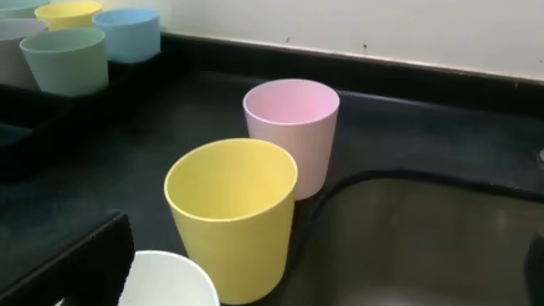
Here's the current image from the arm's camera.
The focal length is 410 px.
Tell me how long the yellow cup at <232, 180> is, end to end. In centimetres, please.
10.1 centimetres
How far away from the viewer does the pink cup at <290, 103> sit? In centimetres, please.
36.2 centimetres
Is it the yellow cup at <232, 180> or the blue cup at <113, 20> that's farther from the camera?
the blue cup
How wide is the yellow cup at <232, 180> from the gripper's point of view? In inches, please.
2.6 inches
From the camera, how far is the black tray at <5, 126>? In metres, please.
0.429 metres
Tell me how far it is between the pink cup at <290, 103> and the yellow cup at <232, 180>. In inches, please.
3.9 inches
